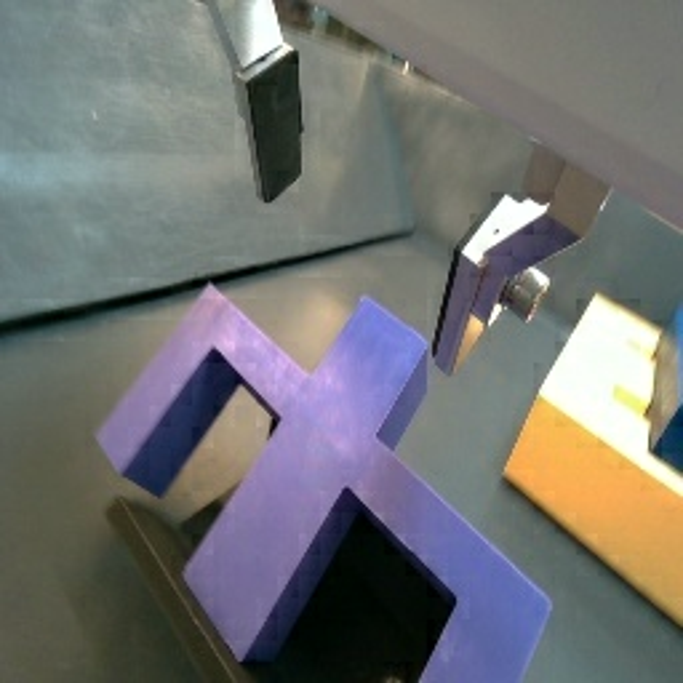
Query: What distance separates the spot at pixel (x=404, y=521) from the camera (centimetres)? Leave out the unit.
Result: 13
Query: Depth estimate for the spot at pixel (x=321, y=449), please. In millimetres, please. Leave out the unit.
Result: 146
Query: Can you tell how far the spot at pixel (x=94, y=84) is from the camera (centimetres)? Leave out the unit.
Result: 30
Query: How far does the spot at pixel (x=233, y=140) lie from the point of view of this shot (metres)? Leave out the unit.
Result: 0.38
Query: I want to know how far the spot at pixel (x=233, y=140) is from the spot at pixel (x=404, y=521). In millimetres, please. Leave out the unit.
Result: 333
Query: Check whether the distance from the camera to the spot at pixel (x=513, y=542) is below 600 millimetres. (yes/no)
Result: yes
